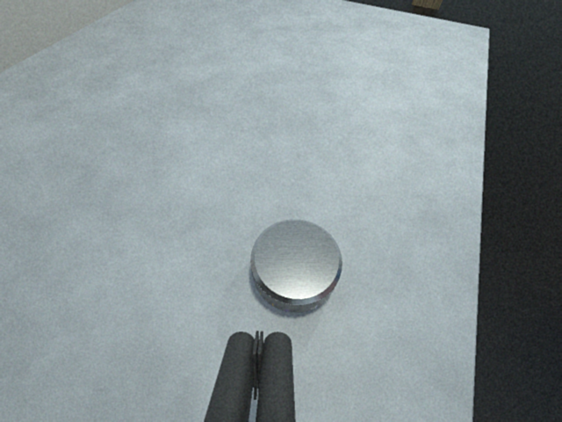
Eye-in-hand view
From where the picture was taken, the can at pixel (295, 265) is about twenty-five centimetres away.
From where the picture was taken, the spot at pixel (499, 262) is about one hundred nineteen centimetres away.
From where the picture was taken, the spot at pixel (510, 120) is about one hundred seventy-three centimetres away.
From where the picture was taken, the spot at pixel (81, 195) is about thirty-three centimetres away.
